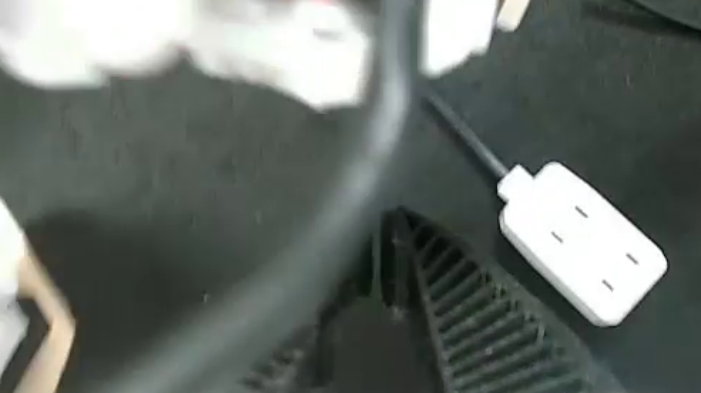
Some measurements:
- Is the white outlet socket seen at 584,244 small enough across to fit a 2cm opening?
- No.
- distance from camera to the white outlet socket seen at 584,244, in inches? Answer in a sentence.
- Measured from the camera, the white outlet socket seen at 584,244 is 8in away.
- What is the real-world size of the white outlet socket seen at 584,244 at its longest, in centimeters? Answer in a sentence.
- Based on the photo, the length of the white outlet socket seen at 584,244 is estimated at 6cm.
